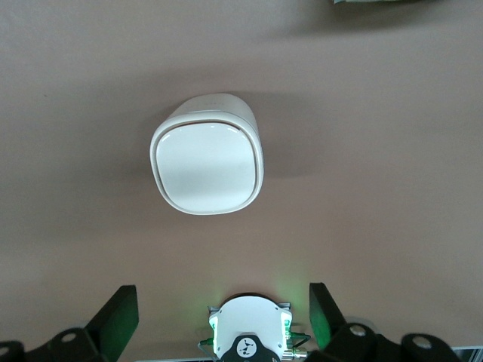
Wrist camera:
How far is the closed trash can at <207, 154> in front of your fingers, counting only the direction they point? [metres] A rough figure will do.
0.19 metres
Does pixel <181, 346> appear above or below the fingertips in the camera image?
Below
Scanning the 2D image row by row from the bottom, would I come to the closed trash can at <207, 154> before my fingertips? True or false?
False
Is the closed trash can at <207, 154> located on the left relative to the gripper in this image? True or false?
True
